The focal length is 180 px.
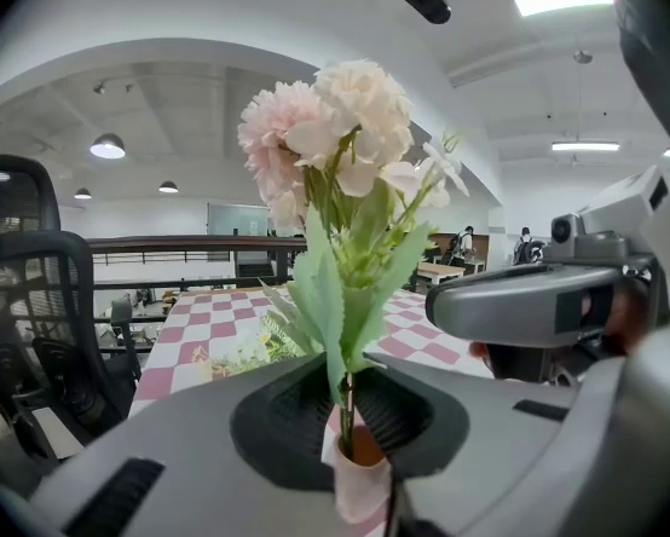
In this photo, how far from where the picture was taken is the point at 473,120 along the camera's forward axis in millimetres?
1983

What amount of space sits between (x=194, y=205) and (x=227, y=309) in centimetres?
565.0

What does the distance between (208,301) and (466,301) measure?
720 millimetres

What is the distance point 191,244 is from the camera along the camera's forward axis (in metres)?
0.718

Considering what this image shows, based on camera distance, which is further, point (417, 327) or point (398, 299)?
point (398, 299)

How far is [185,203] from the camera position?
4.194m

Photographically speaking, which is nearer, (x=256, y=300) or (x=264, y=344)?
(x=264, y=344)

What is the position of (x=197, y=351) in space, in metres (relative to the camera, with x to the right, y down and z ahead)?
(-0.286, 0.175, 0.312)

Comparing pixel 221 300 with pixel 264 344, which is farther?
pixel 221 300

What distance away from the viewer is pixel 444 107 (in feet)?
5.089

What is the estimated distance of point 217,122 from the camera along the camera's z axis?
8.755 feet

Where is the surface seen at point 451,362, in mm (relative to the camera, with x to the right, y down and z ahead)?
(256, 208, 337)

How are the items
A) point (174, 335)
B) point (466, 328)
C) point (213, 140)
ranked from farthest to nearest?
point (213, 140) → point (174, 335) → point (466, 328)

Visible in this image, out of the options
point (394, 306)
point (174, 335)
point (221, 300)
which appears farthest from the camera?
point (394, 306)

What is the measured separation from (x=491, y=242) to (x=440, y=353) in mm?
4738

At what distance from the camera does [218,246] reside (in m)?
0.787

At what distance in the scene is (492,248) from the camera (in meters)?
3.510

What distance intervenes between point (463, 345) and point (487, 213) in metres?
4.749

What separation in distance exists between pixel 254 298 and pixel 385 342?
0.494 meters

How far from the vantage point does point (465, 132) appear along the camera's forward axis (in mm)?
1814

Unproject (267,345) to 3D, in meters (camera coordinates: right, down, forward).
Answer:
(-0.090, 0.104, 0.228)

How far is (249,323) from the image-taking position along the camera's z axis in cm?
47.1

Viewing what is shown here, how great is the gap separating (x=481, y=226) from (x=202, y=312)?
17.040 ft
